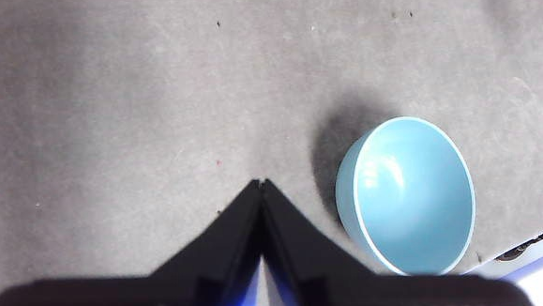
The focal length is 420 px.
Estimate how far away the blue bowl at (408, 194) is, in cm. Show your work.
Real size ≈ 11.5 cm
Edges: (335, 195), (474, 195)
Apparent size = 474 - 335 = 139 px
Depth = focal length · real size / apparent size = 420 · 11.5 / 139 = 34.7 cm
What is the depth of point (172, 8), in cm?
32.4
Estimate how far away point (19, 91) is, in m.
0.27
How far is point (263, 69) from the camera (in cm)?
34.7
